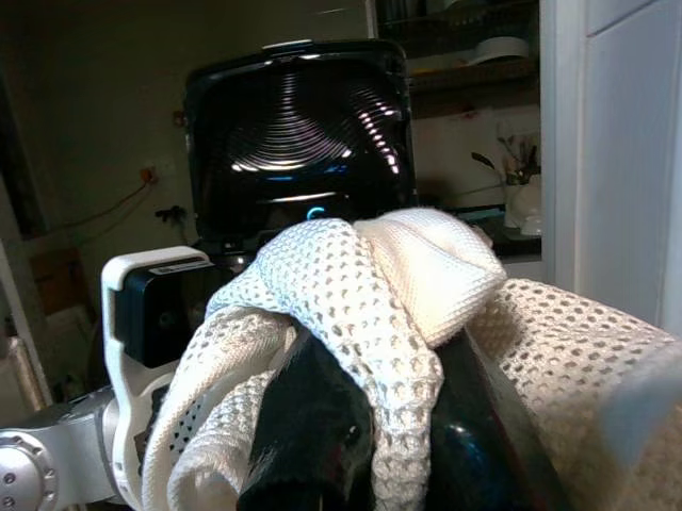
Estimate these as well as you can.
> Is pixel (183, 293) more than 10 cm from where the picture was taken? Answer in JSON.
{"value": true}
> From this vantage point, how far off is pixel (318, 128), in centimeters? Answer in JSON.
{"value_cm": 74.3}
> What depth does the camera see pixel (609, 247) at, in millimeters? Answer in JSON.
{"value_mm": 350}
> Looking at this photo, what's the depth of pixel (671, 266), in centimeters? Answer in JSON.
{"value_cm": 26.8}
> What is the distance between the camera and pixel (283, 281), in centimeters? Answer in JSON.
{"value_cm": 7.1}
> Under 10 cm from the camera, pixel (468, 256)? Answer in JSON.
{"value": true}
